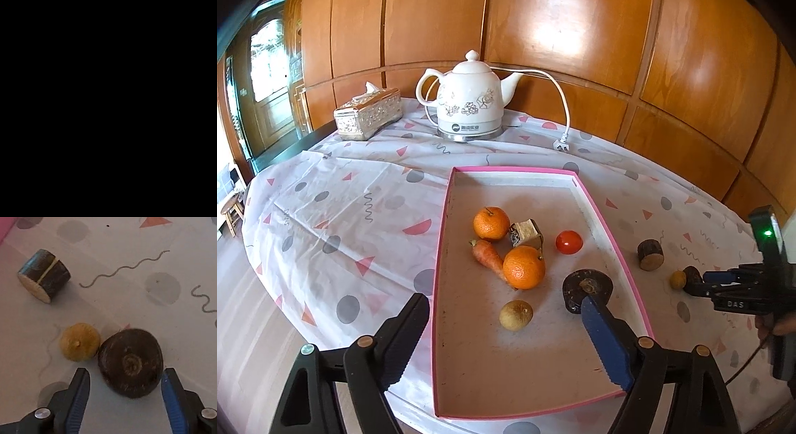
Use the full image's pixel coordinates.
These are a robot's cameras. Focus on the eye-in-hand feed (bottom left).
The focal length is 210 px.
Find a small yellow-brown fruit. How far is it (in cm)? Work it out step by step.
Position in the image: (80, 341)
Edge pixels: (70, 360), (89, 324)
Apparent span = √((89 - 70)² + (360 - 324)²) = 41 px
True span ≈ 2.7 cm
Depth = focal length × true span / apparent span = 210 × 2.7 / 41 = 13.8 cm
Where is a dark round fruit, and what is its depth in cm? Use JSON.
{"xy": [130, 362], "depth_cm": 12.7}
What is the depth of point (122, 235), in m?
0.192
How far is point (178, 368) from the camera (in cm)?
14.8
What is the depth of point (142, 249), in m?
0.187
